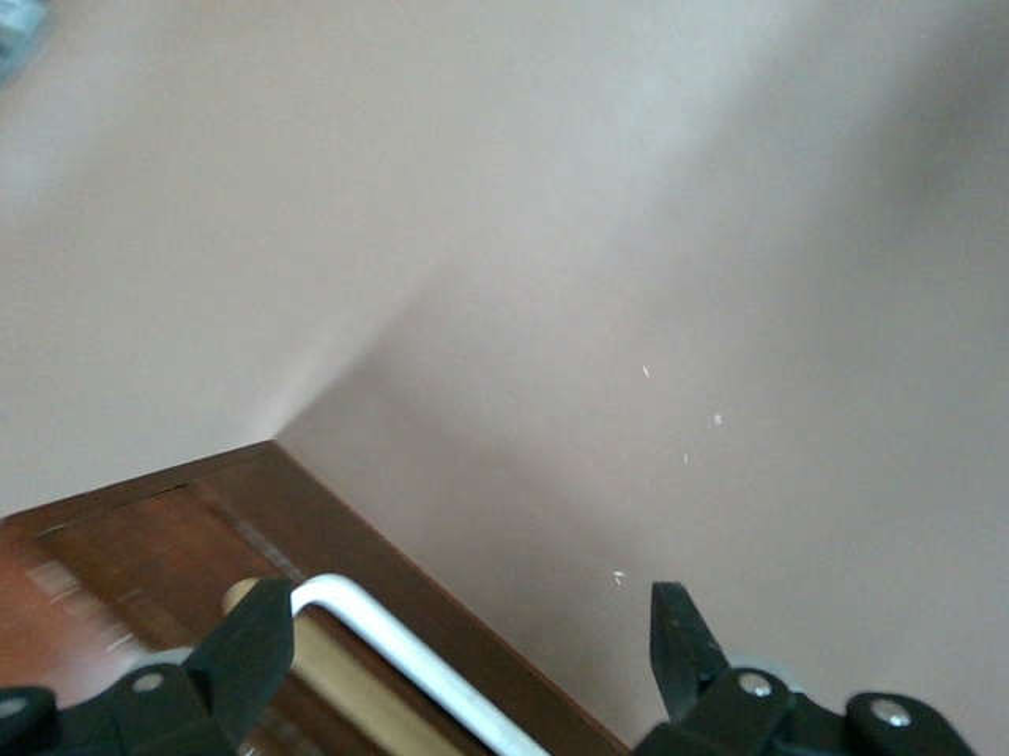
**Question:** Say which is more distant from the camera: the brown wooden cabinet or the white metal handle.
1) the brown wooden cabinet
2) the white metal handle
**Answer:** 2) the white metal handle

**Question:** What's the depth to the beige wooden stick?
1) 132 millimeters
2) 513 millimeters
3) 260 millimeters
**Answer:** 3) 260 millimeters

